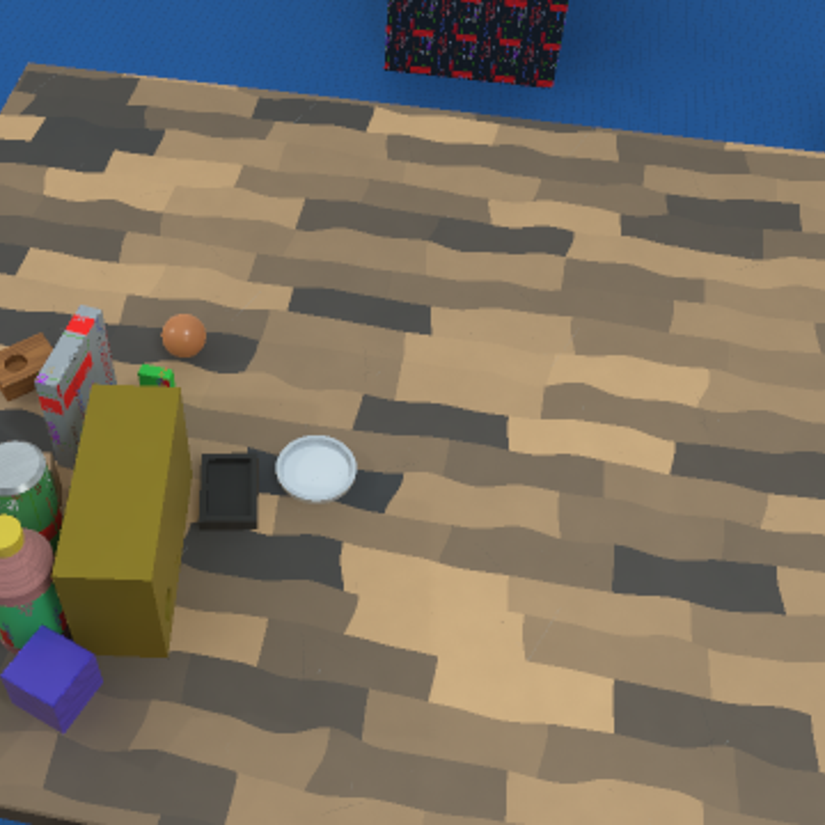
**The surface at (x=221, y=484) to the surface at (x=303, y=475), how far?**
7.5 cm

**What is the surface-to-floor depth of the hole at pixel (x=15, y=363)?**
1.0 cm

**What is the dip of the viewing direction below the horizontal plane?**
51 deg

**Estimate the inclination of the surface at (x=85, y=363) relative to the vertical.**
1 deg

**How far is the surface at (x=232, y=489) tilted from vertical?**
90 deg

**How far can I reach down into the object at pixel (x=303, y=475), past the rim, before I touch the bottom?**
0.9 cm

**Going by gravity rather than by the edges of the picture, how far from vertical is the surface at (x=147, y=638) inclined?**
0 deg

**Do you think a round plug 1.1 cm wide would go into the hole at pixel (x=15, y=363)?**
yes

